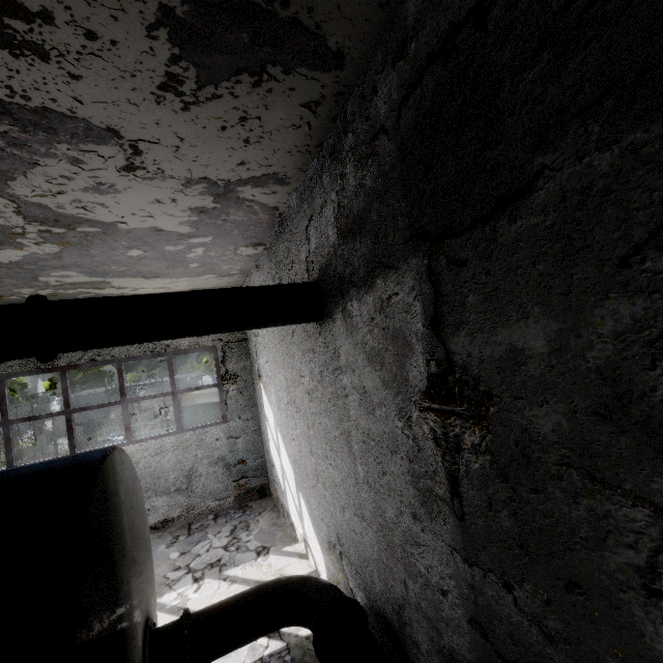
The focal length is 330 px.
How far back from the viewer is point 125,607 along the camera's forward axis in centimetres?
348

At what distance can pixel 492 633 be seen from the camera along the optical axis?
2.45 metres

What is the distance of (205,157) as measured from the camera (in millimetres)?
3904

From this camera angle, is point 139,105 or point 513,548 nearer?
point 513,548

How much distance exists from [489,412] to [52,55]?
4.03 meters

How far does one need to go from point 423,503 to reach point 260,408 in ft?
26.5

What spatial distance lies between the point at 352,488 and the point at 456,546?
1991 mm

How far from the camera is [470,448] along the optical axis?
2418 millimetres

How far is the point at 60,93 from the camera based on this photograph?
275cm

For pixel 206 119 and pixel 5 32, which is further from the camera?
pixel 206 119

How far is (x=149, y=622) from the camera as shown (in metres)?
4.29

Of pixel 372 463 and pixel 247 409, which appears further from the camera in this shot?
pixel 247 409

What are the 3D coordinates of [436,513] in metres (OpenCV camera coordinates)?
(0.92, 1.58, 2.89)

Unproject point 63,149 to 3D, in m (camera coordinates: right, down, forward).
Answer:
(-2.75, -1.87, 3.40)

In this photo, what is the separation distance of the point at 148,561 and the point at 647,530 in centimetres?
590

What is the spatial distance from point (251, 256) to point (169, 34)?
5.58m

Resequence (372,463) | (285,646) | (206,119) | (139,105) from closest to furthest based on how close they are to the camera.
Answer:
(139,105)
(206,119)
(372,463)
(285,646)

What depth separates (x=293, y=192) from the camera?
200 inches

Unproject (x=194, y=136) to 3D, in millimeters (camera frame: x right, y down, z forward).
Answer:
(-1452, -2066, 3508)

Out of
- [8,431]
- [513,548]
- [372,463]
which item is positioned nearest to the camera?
[513,548]

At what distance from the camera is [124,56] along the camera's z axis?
8.27ft

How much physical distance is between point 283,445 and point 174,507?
4.41 m

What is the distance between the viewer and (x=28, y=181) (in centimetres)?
383
